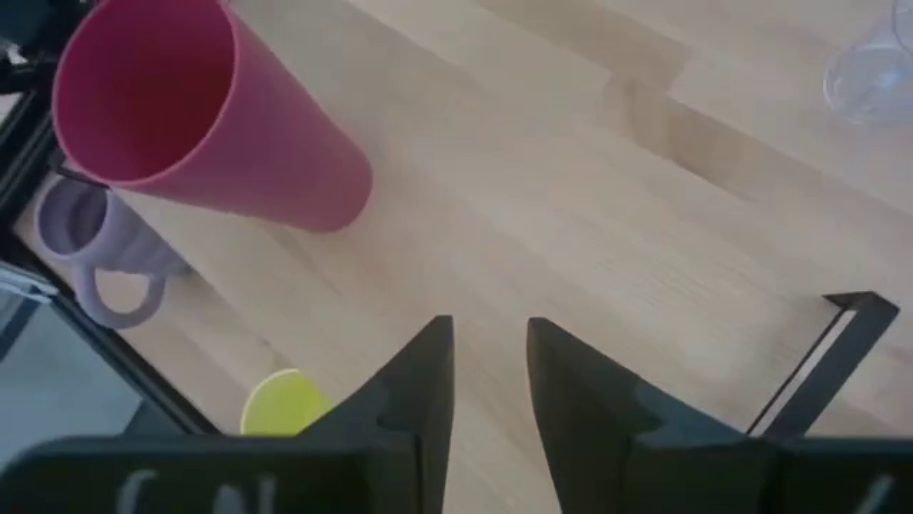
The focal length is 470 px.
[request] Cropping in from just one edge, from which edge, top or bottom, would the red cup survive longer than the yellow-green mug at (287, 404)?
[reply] bottom
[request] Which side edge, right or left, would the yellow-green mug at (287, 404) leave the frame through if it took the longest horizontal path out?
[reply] right
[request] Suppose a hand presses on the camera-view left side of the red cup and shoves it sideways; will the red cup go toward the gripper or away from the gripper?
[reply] toward the gripper
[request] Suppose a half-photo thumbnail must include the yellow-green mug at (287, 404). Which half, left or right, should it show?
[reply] left
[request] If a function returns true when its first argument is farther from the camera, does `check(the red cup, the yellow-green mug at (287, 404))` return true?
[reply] no
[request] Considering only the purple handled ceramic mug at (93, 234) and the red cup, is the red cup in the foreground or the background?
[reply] the foreground
